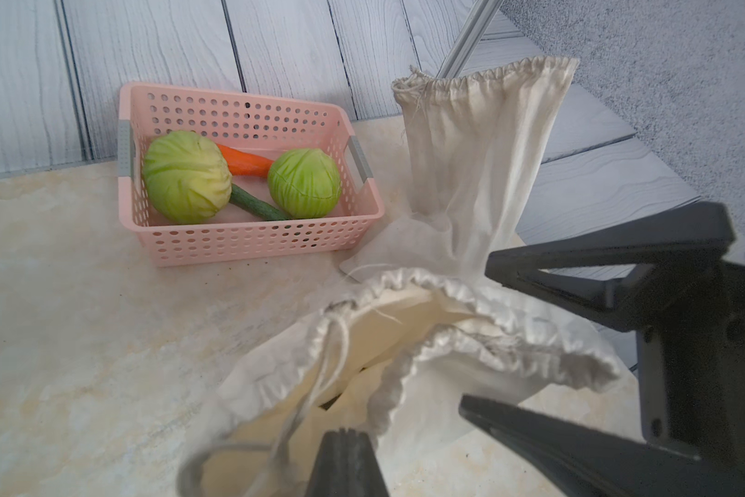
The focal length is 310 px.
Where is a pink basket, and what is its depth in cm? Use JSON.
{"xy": [259, 124], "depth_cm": 44.7}
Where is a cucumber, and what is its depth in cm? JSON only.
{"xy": [253, 205], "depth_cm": 39.7}
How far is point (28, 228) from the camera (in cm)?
32.6
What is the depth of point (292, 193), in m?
0.379
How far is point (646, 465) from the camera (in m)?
0.082
